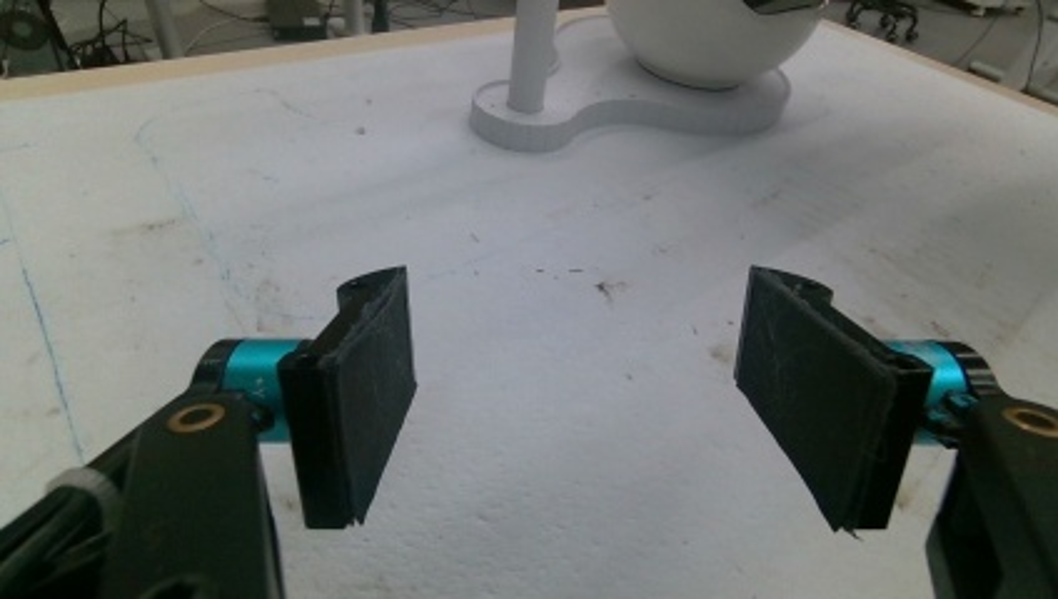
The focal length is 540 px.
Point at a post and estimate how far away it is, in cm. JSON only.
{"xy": [537, 51], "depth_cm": 27.1}
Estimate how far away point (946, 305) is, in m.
0.24
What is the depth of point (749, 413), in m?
0.18
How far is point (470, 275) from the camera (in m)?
0.21
